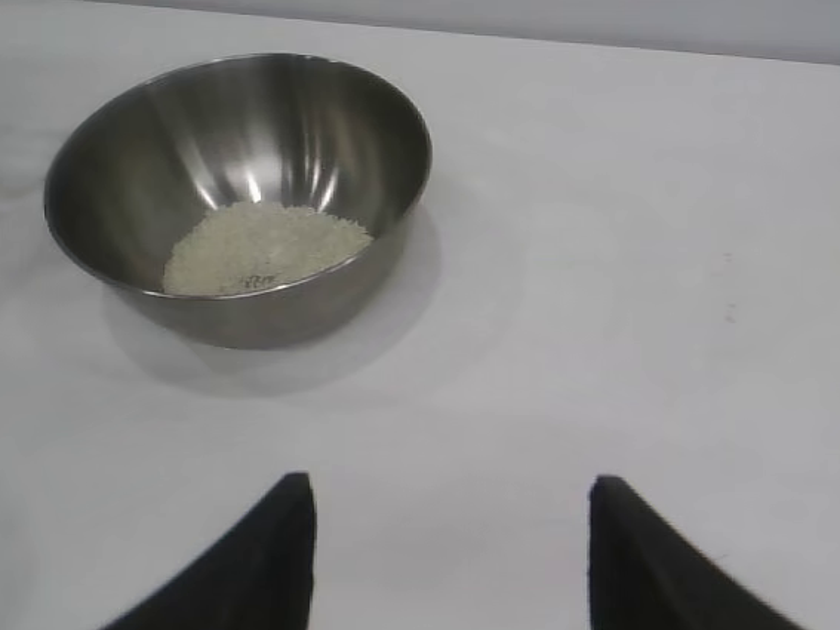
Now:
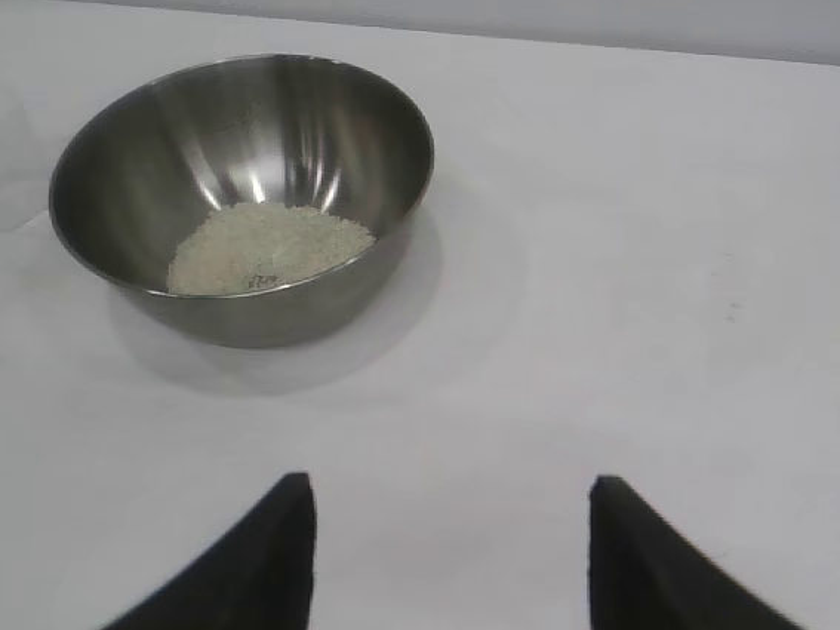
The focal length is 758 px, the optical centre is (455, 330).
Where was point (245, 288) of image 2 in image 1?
[242, 288]
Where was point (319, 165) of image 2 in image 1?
[316, 164]
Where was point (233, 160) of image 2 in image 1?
[230, 160]
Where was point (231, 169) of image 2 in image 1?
[228, 169]
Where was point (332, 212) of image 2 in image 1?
[329, 212]
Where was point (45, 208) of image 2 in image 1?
[40, 207]
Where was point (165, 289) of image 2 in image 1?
[160, 290]
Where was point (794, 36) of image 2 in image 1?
[792, 35]
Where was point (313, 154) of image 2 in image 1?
[310, 154]
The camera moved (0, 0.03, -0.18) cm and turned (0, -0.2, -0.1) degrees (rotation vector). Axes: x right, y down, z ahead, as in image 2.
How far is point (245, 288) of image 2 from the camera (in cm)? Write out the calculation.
Same point in image 1: (242, 288)
Lens distortion: small
With the camera's turn undone = (242, 288) rotated by (0, 0.2, 0.1) degrees = (245, 288)
Shift in x = 245 − 245 = 0 px, too small to triangulate
Estimated depth ≈ 45.5 cm
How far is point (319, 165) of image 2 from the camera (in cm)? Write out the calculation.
Same point in image 1: (316, 164)
Lens distortion: small
With the camera's turn undone = (316, 164) rotated by (0, 0.2, 0.1) degrees = (319, 164)
Shift in y = 164 − 165 = -1 px, too small to triangulate
Estimated depth ≈ 50.5 cm
